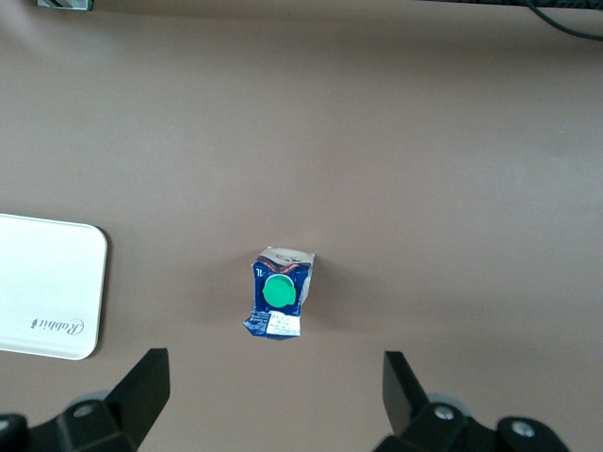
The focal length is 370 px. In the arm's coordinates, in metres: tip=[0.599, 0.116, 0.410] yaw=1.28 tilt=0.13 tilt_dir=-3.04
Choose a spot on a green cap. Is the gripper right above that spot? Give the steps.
Green cap: pixel (279, 289)
Spot straight below the gripper: (302, 283)
Offset right in the image ~ -0.025 m
Offset up in the image ~ -0.005 m
Image right, in the arm's axes = (cos(yaw), sin(yaw)) = (cos(1.28), sin(1.28)) = (0.287, 0.958)
Image up, in the arm's axes = (-sin(yaw), cos(yaw)) = (-0.958, 0.287)
Move = offset right * image right + offset up * image up = -0.025 * (0.287, 0.958) + (-0.005) * (-0.958, 0.287) = (-0.002, -0.025) m
Target = tip + move = (0.599, 0.116) + (-0.002, -0.025) = (0.597, 0.091) m
Length of the move = sqrt((-0.002)**2 + (-0.025)**2) = 0.025 m
Lined up (within 0.02 m)? 0.025 >= 0.02, so no
